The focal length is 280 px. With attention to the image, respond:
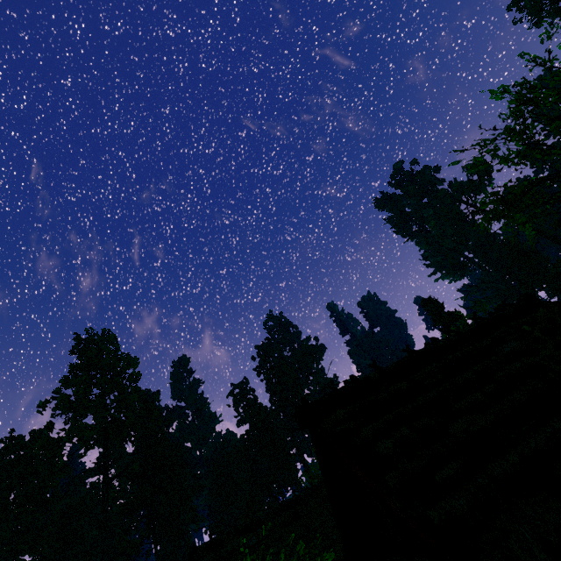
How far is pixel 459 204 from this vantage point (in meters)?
72.9

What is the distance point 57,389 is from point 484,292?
103 m

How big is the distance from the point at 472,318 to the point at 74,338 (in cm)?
7300

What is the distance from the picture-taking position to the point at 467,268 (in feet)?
250

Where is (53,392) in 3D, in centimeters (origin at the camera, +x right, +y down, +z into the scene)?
(-4097, 2021, 5072)

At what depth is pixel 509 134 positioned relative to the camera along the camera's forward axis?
585 inches

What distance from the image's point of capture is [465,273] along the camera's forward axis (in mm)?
76375

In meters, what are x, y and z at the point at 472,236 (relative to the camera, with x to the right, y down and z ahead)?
(49.33, -11.40, 72.25)

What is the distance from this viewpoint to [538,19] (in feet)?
171

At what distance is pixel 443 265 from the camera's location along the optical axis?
75875 millimetres

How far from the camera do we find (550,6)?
51.0 m

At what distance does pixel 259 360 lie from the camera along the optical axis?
239ft

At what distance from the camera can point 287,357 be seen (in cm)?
7600

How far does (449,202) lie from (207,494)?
310 feet

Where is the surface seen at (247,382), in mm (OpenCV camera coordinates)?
(-8159, 25348, 69625)
